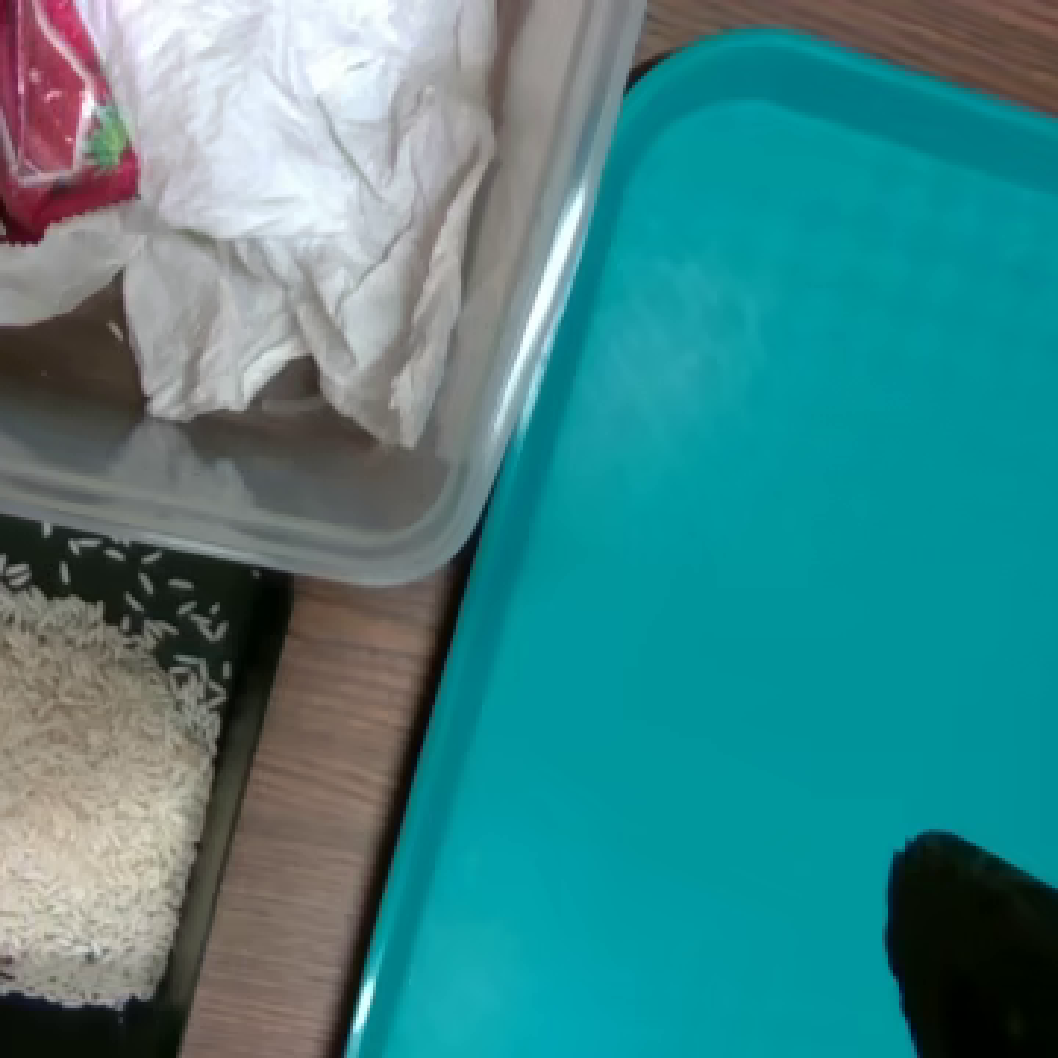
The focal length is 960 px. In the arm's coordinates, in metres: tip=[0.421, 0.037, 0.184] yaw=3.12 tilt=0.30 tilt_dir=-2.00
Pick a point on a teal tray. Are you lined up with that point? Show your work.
Teal tray: at (927, 562)
Where the gripper would land: (356, 533)
Gap right in the picture ≈ 0.179 m
Gap up in the picture ≈ -0.012 m
Picture right, in the arm's axes = (cos(yaw), sin(yaw)) = (cos(3.12), sin(3.12)) = (-1.000, 0.022)
Picture up, in the arm's axes = (-sin(yaw), cos(yaw)) = (-0.022, -1.000)
Move = gap right × picture right + gap up × picture up = 0.179 × (-1.000, 0.022) + (-0.012) × (-0.022, -1.000) = (-0.179, 0.016) m
Goal = tip + move = (0.421, 0.037) + (-0.179, 0.016) = (0.242, 0.053) m
Distance to move = √((-0.179)² + 0.016²) = 0.180 m
Lined up (within 0.02 m)? 0.180 ≥ 0.02, so no
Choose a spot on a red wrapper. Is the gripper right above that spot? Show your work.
Red wrapper: at (60, 163)
Where the gripper would land: (356, 533)
Gap right in the picture ≈ -0.069 m
Gap up in the picture ≈ 0.094 m
Picture right, in the arm's axes = (cos(yaw), sin(yaw)) = (cos(3.12), sin(3.12)) = (-1.000, 0.022)
Picture up, in the arm's axes = (-sin(yaw), cos(yaw)) = (-0.022, -1.000)
Move = gap right × picture right + gap up × picture up = -0.069 × (-1.000, 0.022) + 0.094 × (-0.022, -1.000) = (0.067, -0.096) m
Goal = tip + move = (0.421, 0.037) + (0.067, -0.096) = (0.488, -0.059) m
Distance to move = √(0.067² + (-0.096)²) = 0.117 m
Lined up (within 0.02 m)? 0.117 ≥ 0.02, so no
